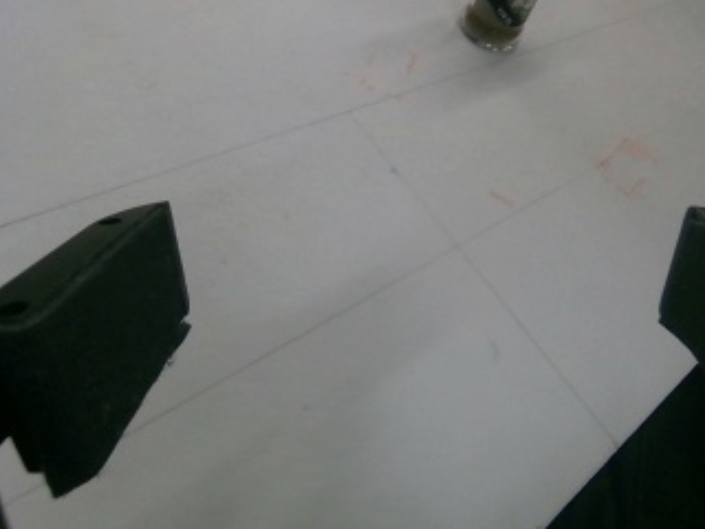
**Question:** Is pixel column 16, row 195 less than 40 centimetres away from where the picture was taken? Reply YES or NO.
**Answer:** YES.

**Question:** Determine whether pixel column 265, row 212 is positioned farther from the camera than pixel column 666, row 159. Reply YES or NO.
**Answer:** NO.

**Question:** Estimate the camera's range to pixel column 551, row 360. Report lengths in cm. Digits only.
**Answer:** 19.9

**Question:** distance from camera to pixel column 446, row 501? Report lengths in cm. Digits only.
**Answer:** 16.4

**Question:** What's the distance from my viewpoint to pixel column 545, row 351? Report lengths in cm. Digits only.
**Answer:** 20.0

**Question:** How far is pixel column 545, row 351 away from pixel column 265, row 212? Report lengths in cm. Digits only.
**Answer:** 13.5

